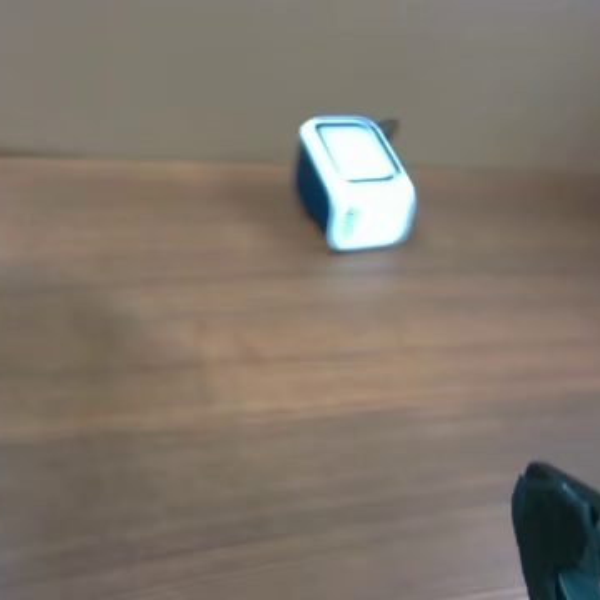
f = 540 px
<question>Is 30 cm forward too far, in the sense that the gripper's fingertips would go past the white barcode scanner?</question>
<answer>No</answer>
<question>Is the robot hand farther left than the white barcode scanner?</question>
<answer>Yes</answer>
